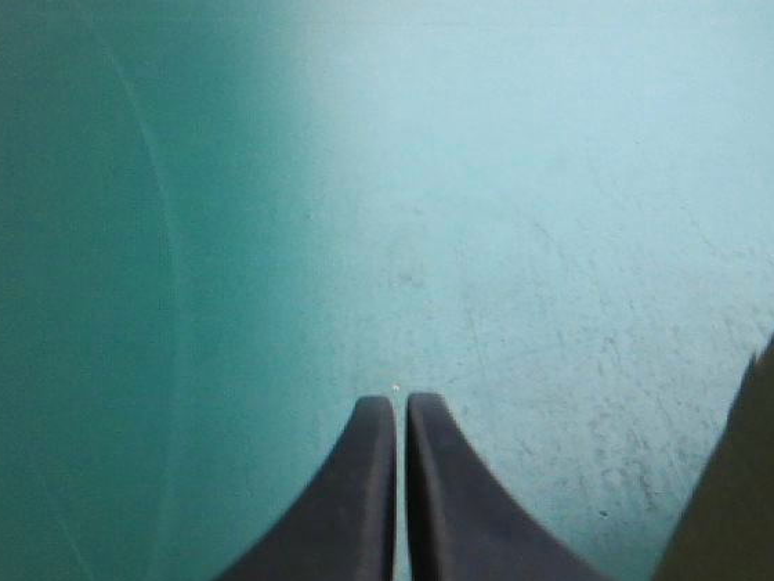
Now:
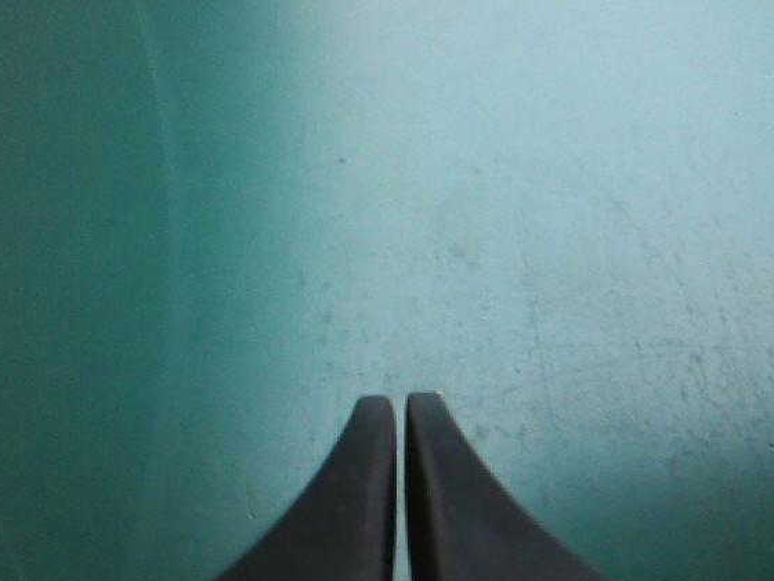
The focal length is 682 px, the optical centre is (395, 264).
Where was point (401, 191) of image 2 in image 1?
[357, 234]
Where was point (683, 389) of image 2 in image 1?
[600, 365]
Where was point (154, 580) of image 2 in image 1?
[174, 545]
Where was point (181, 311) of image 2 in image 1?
[186, 344]
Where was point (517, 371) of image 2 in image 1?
[459, 364]
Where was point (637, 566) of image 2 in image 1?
[566, 507]
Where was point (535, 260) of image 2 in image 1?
[470, 276]
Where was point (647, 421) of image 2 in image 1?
[570, 393]
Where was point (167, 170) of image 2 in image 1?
[170, 239]
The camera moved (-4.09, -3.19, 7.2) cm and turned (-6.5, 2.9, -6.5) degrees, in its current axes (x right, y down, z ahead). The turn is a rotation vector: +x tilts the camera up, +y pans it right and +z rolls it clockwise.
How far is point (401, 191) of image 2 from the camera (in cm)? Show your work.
In image 1: (357, 234)
Lens distortion: small
Corrected for the turn = (357, 234) rotated by (6.5, -2.9, 6.5) degrees = (330, 149)
Shift in x = 330 - 401 = -71 px
Pixels from centre = 330 - 395 = -65 px
Depth = (focal length · move right - pixels from centre · move ahead) / shift = (682 · (-4.09) - (-65) · 7.2) / (-71) = (-2789.38 - (-468)) / (-71) = -2321.38 / (-71) = 32.7 cm
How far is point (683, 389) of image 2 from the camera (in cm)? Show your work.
In image 1: (600, 365)
Lens distortion: small
Corrected for the turn = (600, 365) rotated by (6.5, -2.9, 6.5) degrees = (553, 306)
Shift in x = 553 - 683 = -130 px
Pixels from centre = 553 - 395 = 158 px
Depth = (focal length · move right - pixels from centre · move ahead) / shift = (682 · (-4.09) - 158 · 7.2) / (-130) = (-2789.38 - 1137.6) / (-130) = -3926.98 / (-130) = 30.2 cm
